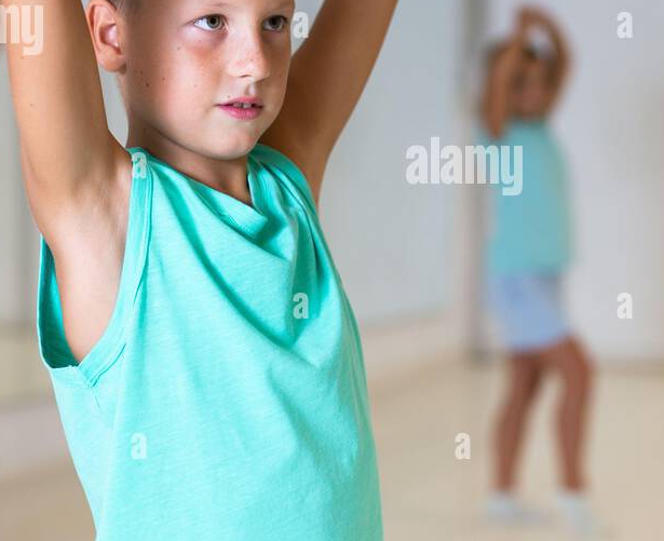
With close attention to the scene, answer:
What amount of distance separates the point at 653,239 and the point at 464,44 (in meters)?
1.15

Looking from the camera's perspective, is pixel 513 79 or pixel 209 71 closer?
pixel 209 71

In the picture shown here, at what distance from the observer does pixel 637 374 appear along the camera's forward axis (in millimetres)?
6195

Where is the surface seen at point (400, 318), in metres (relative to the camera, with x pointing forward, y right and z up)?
(6.12, 0.27, -0.19)

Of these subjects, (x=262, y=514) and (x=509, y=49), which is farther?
(x=509, y=49)

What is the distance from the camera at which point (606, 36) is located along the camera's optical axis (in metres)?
6.27

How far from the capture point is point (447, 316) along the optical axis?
21.3 feet

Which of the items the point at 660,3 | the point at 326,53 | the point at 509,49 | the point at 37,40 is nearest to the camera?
the point at 37,40

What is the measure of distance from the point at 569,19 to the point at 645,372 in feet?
4.93

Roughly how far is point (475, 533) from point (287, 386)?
2830 mm

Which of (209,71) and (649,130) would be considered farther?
(649,130)

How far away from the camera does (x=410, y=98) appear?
607 cm

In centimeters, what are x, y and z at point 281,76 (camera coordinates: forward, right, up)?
(100, -3, 13)

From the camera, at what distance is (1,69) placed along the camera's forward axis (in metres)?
4.06

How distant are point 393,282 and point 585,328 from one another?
0.93 m

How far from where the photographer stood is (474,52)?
21.2 ft

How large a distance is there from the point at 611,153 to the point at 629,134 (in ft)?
0.37

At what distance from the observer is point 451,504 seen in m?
4.05

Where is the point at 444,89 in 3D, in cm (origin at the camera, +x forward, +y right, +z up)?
(635, 47, 76)

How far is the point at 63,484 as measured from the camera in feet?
14.0

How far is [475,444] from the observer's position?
4.84 metres

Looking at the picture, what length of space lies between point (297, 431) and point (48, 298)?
18cm

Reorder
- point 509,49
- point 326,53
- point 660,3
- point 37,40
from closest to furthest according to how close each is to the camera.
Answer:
point 37,40 < point 326,53 < point 509,49 < point 660,3
